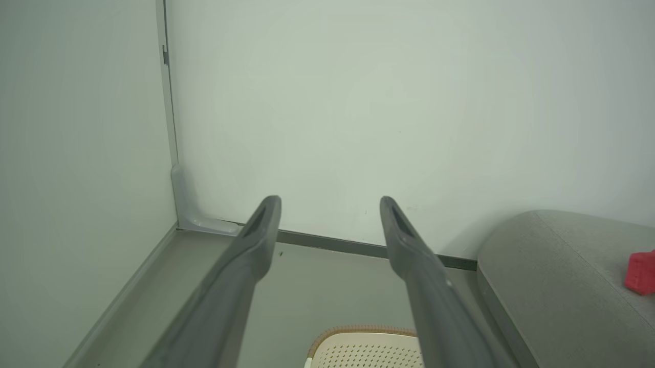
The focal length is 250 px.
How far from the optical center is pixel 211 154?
2.064 feet

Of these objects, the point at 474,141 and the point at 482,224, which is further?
the point at 482,224

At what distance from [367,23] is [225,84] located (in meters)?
0.324

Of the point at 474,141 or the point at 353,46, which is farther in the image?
the point at 474,141

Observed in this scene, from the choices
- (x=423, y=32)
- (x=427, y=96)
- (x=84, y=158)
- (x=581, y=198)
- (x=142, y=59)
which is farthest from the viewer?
(x=581, y=198)

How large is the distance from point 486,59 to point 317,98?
0.370 m

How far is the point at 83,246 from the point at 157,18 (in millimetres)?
422

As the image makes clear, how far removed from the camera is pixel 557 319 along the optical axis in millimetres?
490

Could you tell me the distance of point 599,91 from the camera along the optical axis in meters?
0.534

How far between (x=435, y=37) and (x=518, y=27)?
6.63 inches

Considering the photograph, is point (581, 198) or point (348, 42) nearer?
point (348, 42)

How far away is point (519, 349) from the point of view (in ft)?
1.853

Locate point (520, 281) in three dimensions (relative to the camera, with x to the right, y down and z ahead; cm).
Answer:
(46.9, 20.9, 59.0)

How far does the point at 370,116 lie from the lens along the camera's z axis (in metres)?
0.581

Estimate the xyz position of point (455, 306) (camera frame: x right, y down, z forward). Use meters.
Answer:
(0.039, 0.033, 0.074)

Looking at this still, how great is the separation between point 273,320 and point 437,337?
0.597m

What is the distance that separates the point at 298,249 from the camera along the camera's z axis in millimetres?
782

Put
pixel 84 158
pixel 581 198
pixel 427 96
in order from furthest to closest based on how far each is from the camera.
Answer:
pixel 581 198
pixel 427 96
pixel 84 158

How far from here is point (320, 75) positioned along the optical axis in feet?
1.749

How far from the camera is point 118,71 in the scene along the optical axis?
1.251 ft

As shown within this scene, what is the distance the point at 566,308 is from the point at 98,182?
898 millimetres

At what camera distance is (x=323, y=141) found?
2.015 ft

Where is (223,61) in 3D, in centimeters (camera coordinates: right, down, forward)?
(-22.1, -28.5, 51.5)
